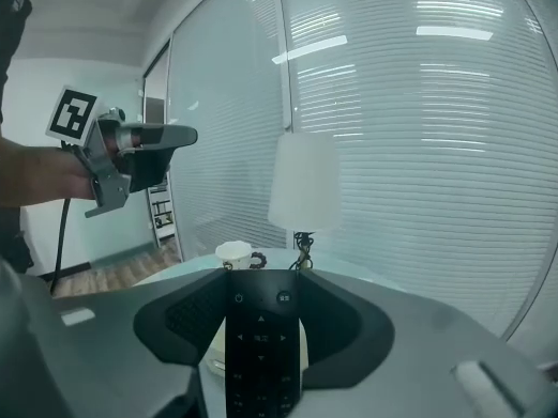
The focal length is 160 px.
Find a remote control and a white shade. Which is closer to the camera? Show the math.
Remote control: pixel (262, 324), depth ≈ 8.0 cm
White shade: pixel (305, 187), depth ≈ 26.6 cm
Depths: 8.0 < 26.6
Answer: remote control
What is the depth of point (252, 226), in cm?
75.6
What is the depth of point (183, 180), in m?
1.077
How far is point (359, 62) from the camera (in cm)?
38.2
